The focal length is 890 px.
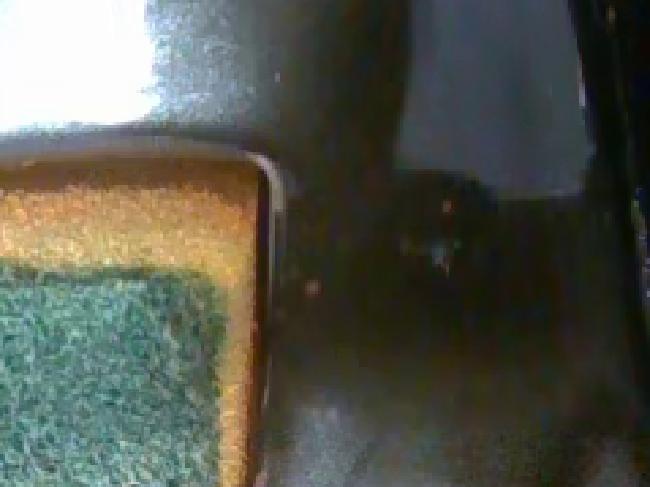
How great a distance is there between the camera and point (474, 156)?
0.10 metres

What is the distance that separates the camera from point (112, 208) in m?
0.09

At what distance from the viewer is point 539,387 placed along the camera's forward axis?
0.11m

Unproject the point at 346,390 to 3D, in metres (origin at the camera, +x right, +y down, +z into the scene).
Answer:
(0.002, 0.017, 0.104)

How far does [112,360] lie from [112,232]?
0.01 meters

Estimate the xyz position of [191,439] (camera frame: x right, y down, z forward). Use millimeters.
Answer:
(-13, 19, 83)

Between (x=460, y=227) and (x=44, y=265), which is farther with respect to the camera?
(x=460, y=227)

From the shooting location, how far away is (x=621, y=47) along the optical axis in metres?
0.10

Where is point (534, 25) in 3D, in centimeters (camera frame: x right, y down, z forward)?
(1.9, -2.1, 9.5)

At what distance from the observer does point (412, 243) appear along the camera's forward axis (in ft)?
0.33

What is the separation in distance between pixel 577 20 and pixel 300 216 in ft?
0.10

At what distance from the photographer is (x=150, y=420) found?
8.1cm

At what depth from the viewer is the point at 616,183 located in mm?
99

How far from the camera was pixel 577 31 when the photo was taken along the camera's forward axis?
94 millimetres

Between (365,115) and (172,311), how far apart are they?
0.03 meters

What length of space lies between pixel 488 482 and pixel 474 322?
0.02m

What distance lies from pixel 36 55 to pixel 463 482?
69 millimetres

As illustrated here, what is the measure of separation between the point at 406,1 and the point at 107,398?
0.05 meters

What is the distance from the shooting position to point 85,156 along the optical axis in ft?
0.31
